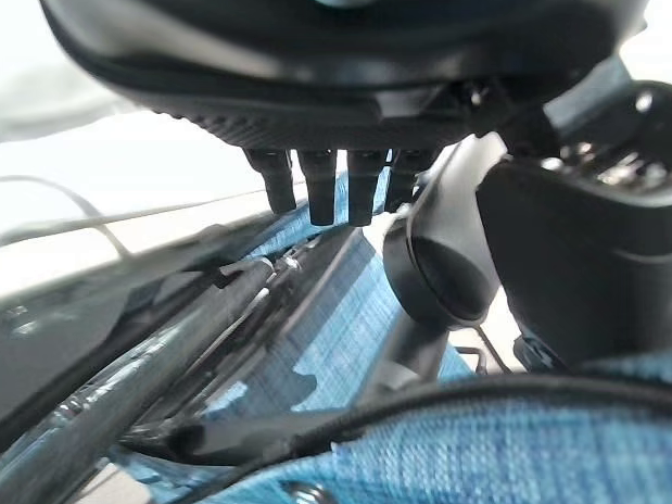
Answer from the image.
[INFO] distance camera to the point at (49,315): 12.3 cm
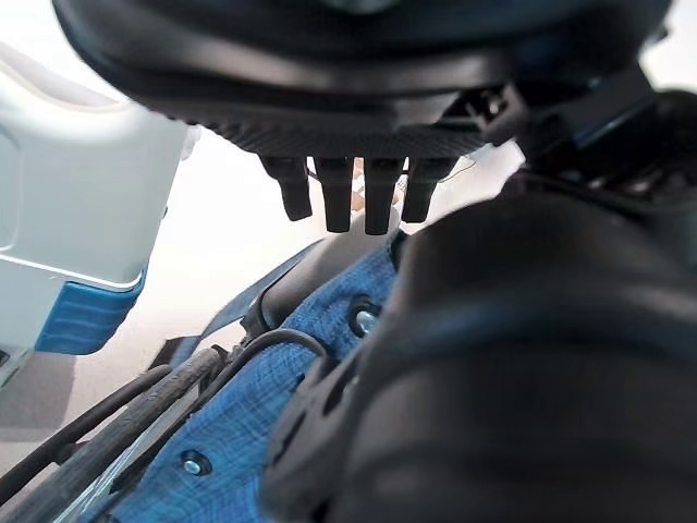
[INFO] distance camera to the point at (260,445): 15.1 cm
